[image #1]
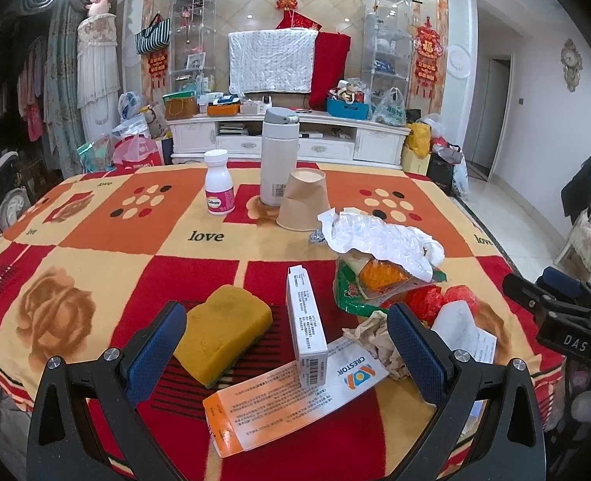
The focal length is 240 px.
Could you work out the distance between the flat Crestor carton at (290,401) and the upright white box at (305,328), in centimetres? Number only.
6.3

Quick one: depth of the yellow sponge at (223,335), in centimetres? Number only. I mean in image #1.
19.2

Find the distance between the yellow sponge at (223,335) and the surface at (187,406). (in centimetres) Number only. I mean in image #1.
7.8

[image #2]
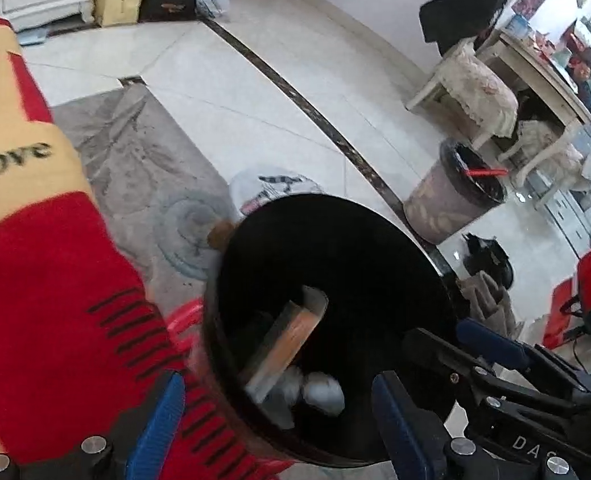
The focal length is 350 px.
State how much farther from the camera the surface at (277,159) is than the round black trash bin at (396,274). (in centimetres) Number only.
76.8

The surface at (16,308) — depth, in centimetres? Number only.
12.3

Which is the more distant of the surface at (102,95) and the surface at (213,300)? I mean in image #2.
surface at (102,95)

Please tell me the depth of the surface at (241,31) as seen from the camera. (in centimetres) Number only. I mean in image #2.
164.1

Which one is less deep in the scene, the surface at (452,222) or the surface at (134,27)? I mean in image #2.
surface at (452,222)

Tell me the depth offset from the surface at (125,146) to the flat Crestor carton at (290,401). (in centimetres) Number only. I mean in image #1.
-116.6

